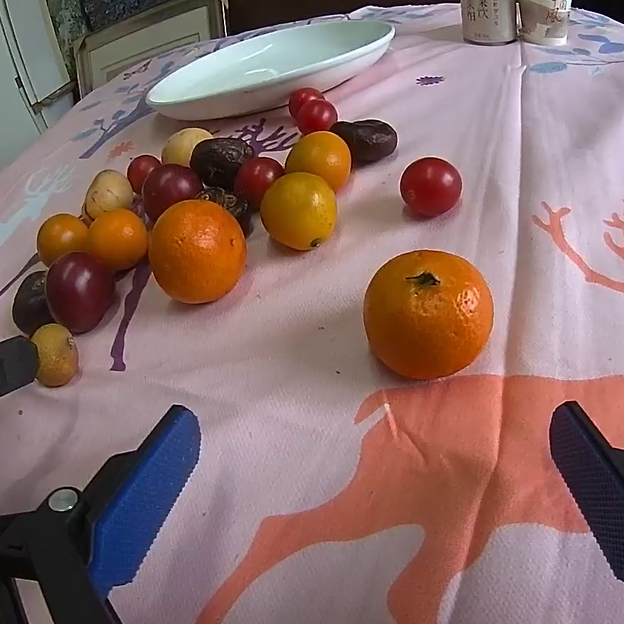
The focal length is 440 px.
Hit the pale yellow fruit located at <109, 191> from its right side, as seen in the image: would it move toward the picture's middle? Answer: No.
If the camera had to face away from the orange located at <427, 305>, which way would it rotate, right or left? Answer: Left.
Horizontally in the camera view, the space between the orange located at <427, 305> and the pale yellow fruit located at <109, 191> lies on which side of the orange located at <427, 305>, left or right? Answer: Left.
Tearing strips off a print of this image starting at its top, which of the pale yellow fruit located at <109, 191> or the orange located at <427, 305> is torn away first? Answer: The pale yellow fruit.
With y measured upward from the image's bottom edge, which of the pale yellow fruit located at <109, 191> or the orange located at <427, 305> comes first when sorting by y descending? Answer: The pale yellow fruit.
